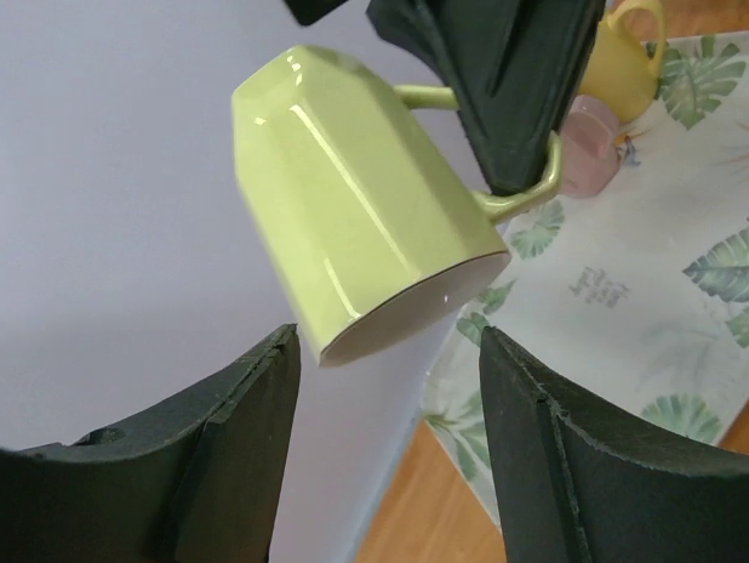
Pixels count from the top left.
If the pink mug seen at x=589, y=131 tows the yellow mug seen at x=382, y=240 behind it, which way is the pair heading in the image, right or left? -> right
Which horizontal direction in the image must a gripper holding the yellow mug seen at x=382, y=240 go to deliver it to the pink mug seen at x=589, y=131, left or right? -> right
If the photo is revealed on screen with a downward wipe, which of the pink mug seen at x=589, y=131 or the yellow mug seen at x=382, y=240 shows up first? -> the pink mug
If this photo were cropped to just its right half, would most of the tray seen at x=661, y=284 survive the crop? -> yes
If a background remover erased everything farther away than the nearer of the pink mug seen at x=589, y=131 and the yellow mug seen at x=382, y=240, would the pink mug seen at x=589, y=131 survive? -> no
